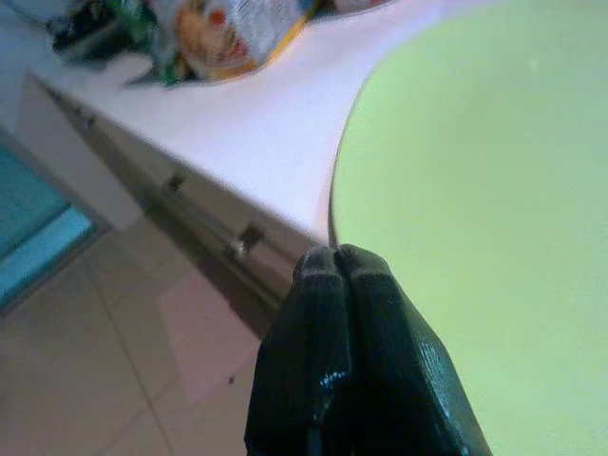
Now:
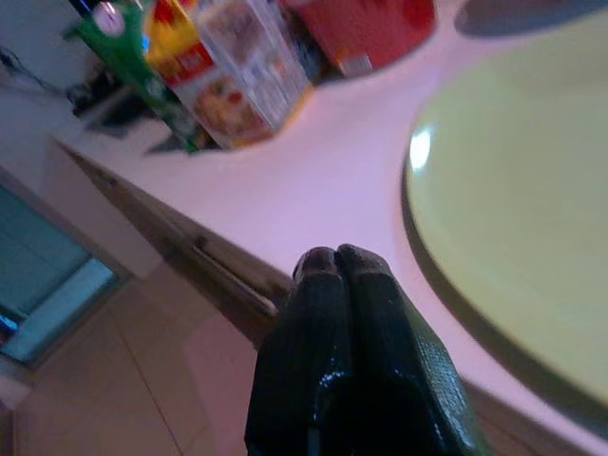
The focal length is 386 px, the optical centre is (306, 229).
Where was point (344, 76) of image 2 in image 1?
[338, 10]
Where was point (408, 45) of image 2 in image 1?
out of view
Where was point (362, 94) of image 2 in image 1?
[356, 28]
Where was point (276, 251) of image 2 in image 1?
[246, 177]
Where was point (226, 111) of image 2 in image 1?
[207, 34]
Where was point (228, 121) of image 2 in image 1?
[208, 46]
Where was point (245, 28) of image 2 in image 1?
out of view
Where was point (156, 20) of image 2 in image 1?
out of view
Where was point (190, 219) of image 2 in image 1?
[160, 149]
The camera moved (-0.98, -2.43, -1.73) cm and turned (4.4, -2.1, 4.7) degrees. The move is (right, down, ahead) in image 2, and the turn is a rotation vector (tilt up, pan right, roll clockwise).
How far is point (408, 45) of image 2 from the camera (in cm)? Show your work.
Same point in image 1: out of view, so can't triangulate
Depth by eye ≈ 34.4 cm
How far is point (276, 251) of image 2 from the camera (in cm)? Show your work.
Same point in image 1: (246, 177)
Lens distortion: small
Corrected for the turn = (246, 177) rotated by (-4.4, 2.1, -4.7) degrees = (258, 212)
Shift in y = 212 - 251 = -39 px
Pixels from centre = 212 - 229 = -17 px
Depth = (focal length · move down - pixels from centre · move ahead) / shift = (386 · (-2.43) - (-17) · (-1.73)) / (-39) = (-937.98 - 29.41) / (-39) = -967.39 / (-39) = 24.8 cm
